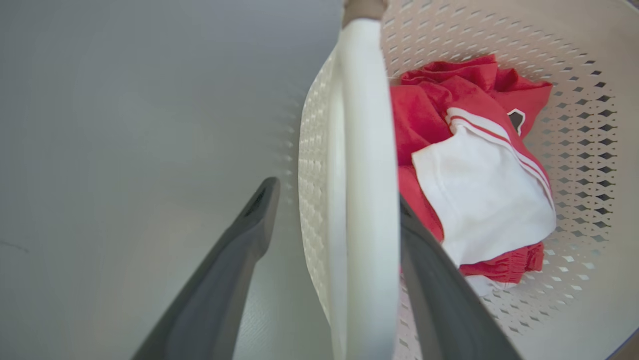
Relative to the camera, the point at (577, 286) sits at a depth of 0.177 metres.
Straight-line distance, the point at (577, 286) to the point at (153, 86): 0.357 metres.
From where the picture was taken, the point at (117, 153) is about 0.168 metres away.
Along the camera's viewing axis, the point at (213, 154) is 0.183 metres out.
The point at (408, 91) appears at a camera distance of 0.163 metres.
